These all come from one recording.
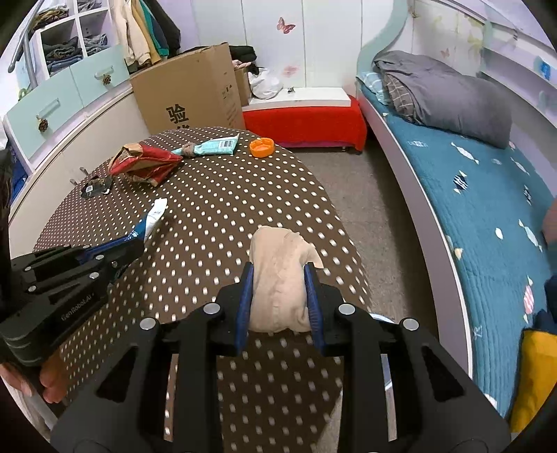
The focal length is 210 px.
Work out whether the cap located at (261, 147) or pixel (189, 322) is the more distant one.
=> It's the cap located at (261, 147).
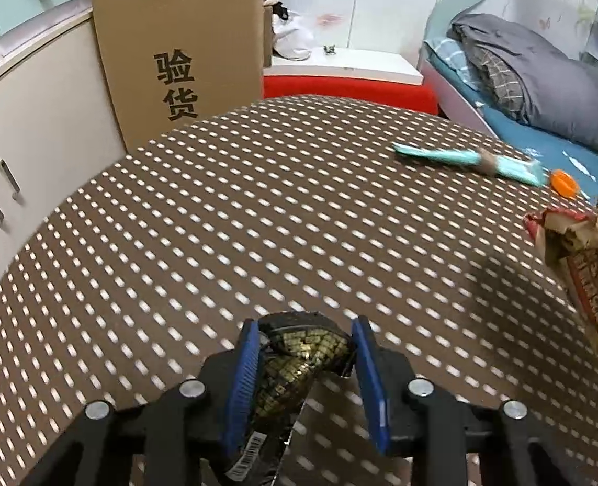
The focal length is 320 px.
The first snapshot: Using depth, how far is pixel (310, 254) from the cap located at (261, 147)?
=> Somewhere around 17.0 centimetres.
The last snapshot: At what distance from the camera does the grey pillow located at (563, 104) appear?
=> Around 82.0 centimetres.
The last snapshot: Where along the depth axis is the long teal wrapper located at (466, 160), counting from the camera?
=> Depth: 22.1 centimetres.
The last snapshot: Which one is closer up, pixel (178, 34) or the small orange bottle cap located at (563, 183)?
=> Pretty sure it's the small orange bottle cap located at (563, 183).
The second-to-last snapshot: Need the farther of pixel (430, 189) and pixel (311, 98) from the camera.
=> My answer is pixel (311, 98).
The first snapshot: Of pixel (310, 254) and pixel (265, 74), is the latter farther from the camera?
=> yes
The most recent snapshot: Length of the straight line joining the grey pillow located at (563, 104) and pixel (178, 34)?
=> It's about 130.8 centimetres.
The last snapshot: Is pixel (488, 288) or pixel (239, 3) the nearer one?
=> Pixel (488, 288).
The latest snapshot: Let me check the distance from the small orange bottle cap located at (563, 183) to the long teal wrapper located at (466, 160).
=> About 11.9 centimetres, straight-line.
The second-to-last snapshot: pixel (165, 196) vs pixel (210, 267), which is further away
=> It's pixel (165, 196).
